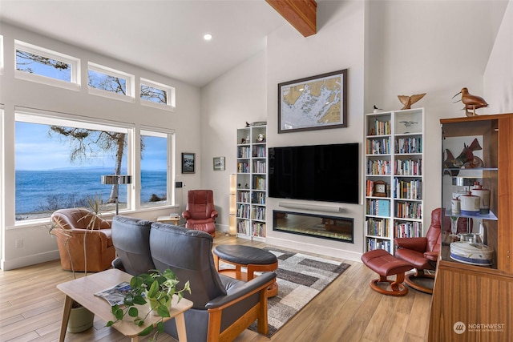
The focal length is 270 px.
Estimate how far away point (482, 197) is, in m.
1.981
